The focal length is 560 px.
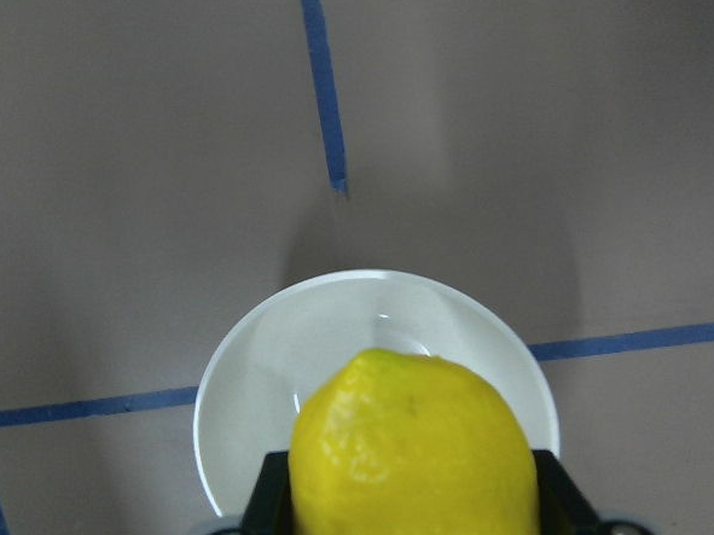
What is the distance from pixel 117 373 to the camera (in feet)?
1.036

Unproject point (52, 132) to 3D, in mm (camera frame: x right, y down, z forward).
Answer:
(-155, -69, 290)

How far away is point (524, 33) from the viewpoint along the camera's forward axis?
260 millimetres

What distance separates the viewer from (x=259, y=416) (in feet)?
0.906

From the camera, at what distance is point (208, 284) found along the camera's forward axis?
30.0 centimetres

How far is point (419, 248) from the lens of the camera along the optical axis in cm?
28.6

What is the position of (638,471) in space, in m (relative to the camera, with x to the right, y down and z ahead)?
(0.153, 0.111, 0.301)

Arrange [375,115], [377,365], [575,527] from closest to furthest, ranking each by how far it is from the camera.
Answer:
[575,527] < [377,365] < [375,115]

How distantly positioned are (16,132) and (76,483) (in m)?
0.203

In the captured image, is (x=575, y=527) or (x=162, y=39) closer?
(x=575, y=527)

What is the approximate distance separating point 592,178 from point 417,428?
0.191 metres

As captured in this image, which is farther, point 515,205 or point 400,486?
point 515,205

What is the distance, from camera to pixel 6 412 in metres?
0.327

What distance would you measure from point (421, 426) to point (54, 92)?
26.0 centimetres

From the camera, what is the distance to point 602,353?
289mm

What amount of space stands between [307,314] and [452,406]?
15.6 cm

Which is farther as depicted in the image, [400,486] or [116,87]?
[116,87]

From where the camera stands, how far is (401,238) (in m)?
0.285

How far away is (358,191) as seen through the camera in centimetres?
28.2

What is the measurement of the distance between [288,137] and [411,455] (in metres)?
0.192

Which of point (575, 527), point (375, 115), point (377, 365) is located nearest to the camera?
point (575, 527)

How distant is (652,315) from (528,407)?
0.316 ft

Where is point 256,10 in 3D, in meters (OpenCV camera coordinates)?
(-0.047, -0.122, 0.269)
